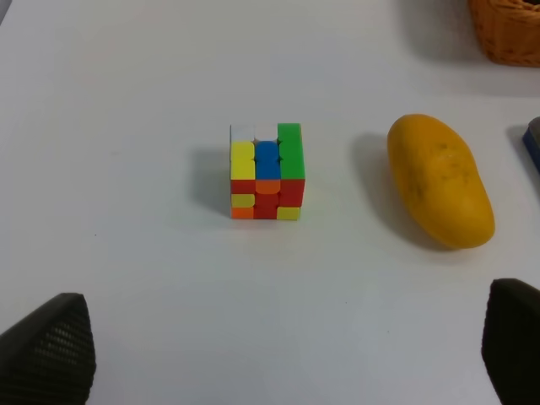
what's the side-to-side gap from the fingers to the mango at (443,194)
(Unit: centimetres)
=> From here, 12 cm to the right.
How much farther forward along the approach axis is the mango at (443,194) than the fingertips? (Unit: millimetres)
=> Around 210 mm to go.
